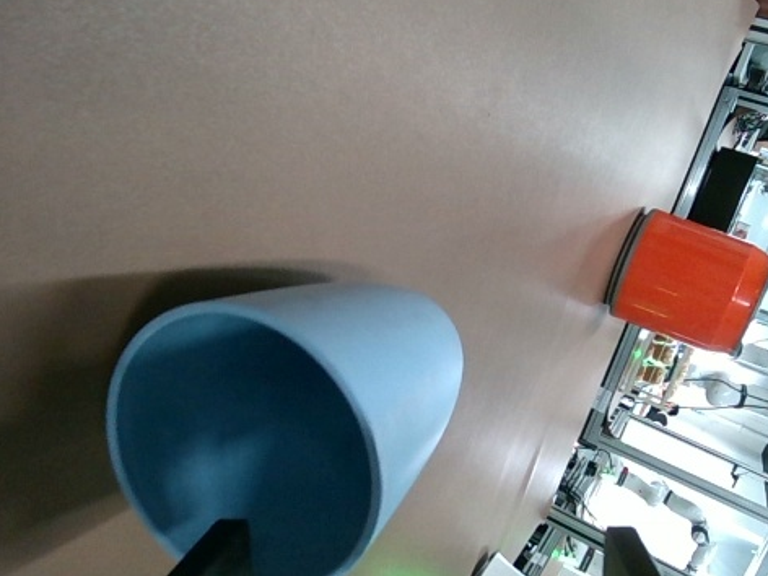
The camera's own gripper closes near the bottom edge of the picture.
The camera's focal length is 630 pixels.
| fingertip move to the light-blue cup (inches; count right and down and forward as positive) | -2, -1, 2 |
